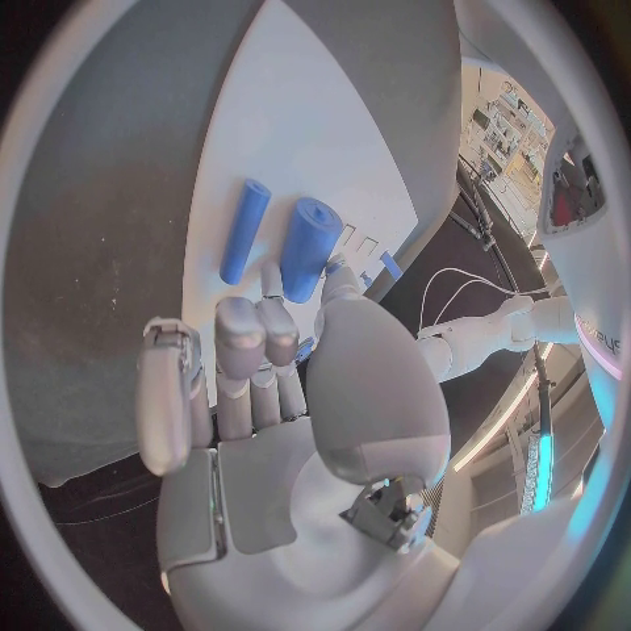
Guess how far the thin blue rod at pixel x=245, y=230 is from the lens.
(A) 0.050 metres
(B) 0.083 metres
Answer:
B
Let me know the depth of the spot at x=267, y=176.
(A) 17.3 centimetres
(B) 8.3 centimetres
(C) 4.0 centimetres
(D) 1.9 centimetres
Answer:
B
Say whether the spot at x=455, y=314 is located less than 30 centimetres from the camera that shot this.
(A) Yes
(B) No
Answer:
B
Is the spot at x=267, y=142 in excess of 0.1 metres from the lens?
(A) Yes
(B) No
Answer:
B
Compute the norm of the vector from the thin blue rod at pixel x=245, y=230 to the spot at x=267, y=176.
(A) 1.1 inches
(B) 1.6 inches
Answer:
A
